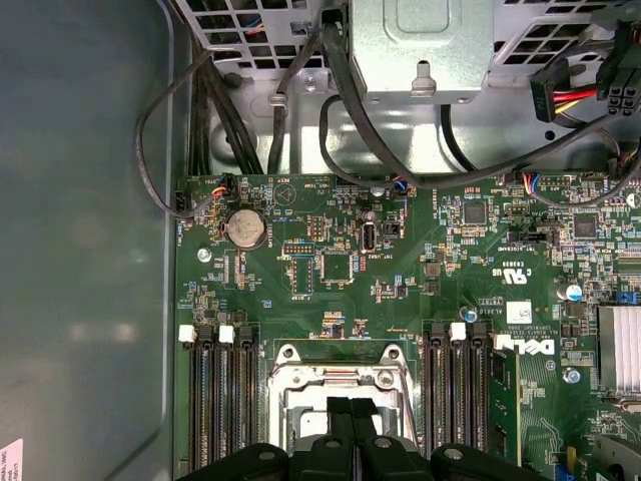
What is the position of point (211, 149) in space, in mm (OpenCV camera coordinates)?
(-65, -57, 236)

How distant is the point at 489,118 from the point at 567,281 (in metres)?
0.100

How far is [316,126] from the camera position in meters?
0.233

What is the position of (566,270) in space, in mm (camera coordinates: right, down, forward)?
(131, 13, 208)

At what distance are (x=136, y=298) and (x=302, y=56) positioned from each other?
0.147 m

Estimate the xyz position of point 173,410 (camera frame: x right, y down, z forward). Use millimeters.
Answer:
(-79, 89, 212)

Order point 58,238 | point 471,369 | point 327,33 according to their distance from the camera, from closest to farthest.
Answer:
point 58,238
point 327,33
point 471,369

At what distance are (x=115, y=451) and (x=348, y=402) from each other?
10.2cm

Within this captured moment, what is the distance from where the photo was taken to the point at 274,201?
21.7cm

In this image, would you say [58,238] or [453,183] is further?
[453,183]

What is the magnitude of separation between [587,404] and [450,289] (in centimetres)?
9.2

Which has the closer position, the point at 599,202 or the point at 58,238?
the point at 58,238

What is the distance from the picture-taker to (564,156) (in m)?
0.224

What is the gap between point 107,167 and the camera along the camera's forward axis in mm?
158

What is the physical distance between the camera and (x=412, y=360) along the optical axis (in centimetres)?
21.0

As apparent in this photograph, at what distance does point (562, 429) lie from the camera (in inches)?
8.05

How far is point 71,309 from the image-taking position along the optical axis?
0.136 m

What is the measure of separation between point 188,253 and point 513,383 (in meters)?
0.175

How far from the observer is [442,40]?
0.135 m

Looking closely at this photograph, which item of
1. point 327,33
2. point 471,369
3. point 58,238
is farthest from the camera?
point 471,369

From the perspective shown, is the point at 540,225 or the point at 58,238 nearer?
the point at 58,238

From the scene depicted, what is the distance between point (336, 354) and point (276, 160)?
0.375 ft

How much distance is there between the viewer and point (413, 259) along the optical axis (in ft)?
0.697
